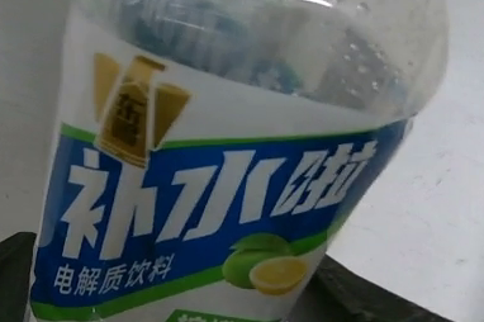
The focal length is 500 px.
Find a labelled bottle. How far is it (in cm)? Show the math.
Location: (178, 185)
Edges: (53, 149), (363, 192)
Span in the image = sqrt((363 - 53)^2 + (192 - 149)^2) = 313 px
Real span ≈ 5.4 cm
Depth = focal length * real span / span in the image = 500 * 5.4 / 313 = 8.6 cm
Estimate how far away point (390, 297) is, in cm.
9.4
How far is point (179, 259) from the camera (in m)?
0.091
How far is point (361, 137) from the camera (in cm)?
7.7
